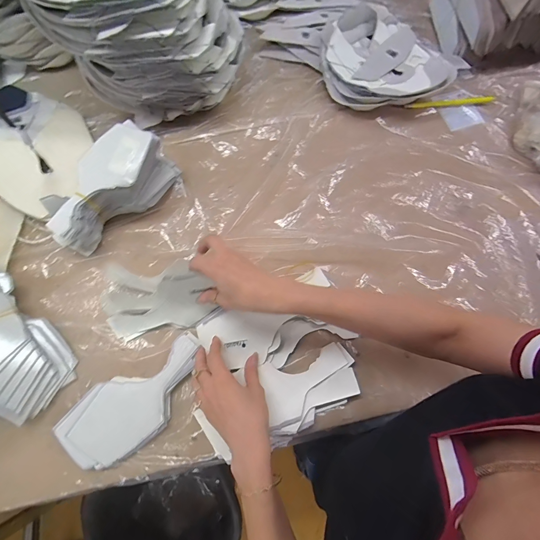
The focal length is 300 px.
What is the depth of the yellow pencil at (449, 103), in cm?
58.7
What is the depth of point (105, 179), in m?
0.44
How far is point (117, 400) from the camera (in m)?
0.41
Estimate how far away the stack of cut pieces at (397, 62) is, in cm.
59.0
